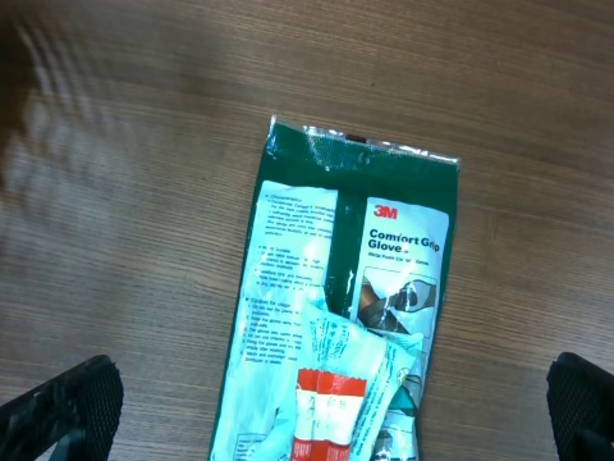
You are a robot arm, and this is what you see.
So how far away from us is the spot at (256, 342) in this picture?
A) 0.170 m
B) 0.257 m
B)
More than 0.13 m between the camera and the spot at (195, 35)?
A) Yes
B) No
A)
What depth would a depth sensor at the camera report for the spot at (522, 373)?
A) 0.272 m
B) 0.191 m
A)
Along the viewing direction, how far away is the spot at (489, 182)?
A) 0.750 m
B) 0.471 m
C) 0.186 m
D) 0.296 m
D)
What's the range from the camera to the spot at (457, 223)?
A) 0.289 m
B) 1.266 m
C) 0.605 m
A)
